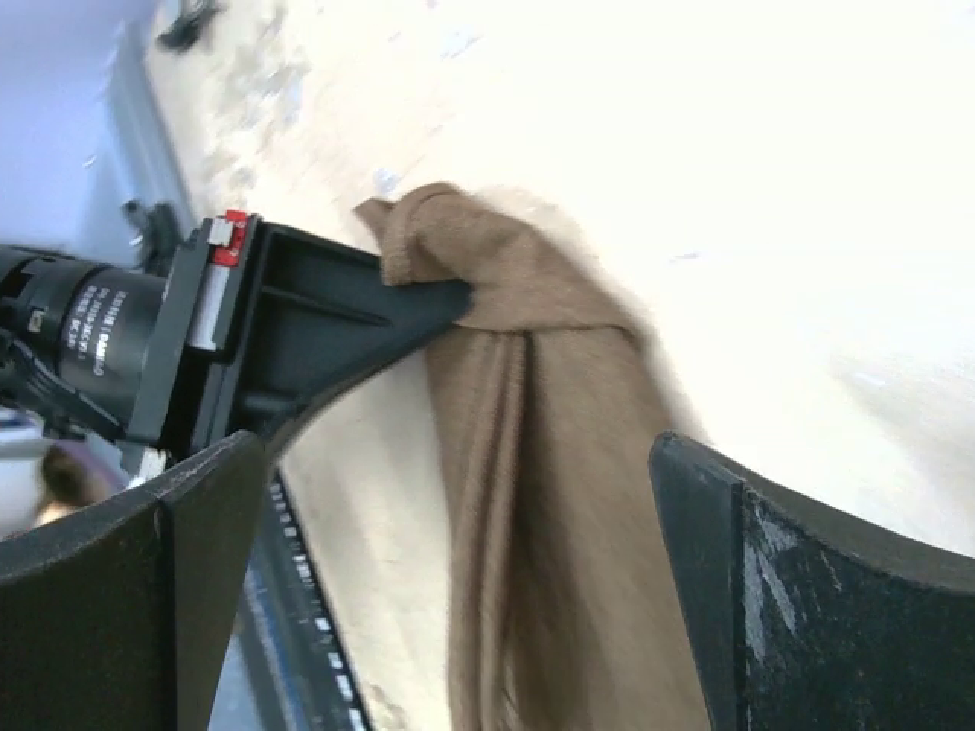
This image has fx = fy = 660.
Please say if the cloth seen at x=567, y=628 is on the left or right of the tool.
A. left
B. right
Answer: B.
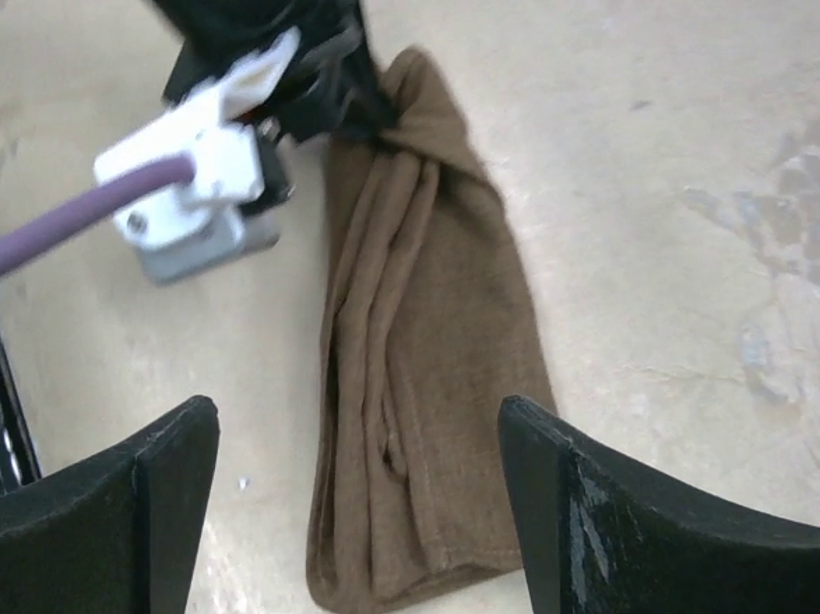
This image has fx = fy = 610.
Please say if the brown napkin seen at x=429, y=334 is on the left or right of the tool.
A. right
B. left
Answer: A.
